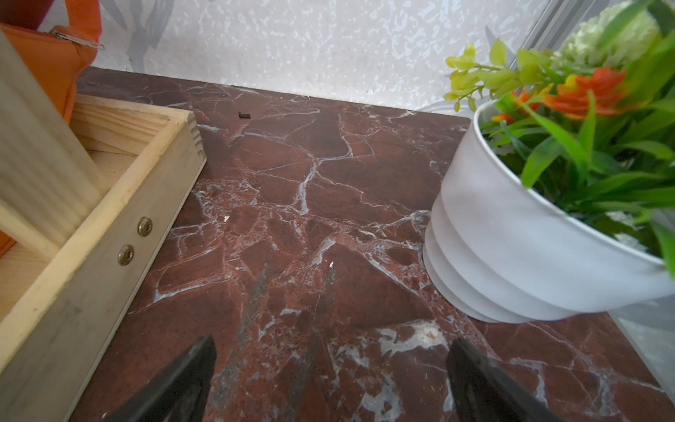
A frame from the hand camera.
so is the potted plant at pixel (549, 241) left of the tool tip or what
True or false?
false

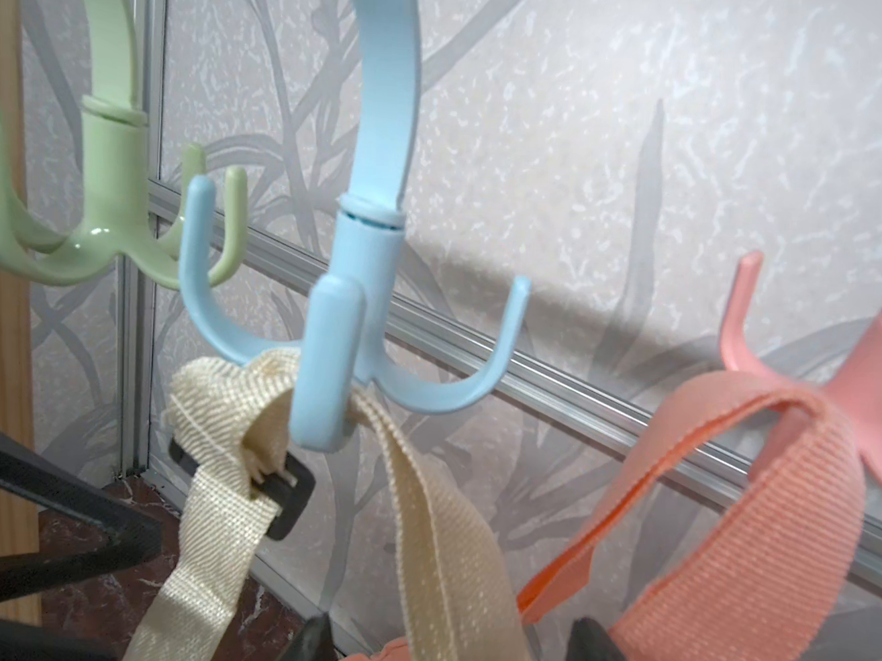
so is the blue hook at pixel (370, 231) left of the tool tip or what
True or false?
true

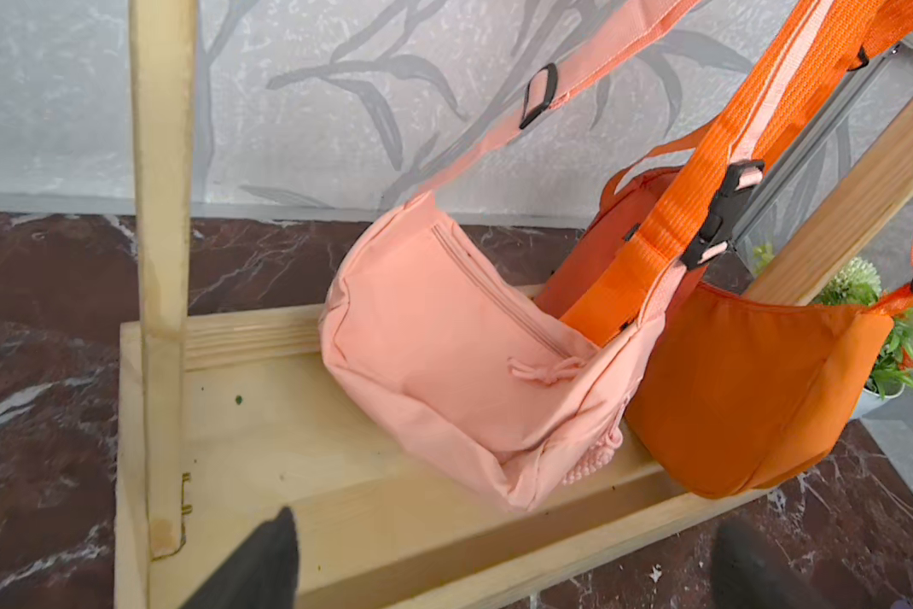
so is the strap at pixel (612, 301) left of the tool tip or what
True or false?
false

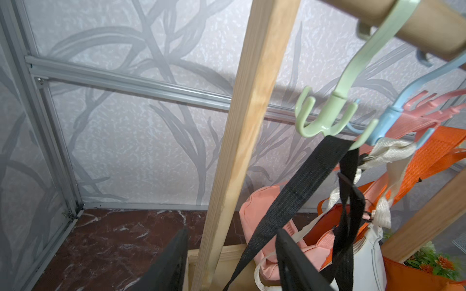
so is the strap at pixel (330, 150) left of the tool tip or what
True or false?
false

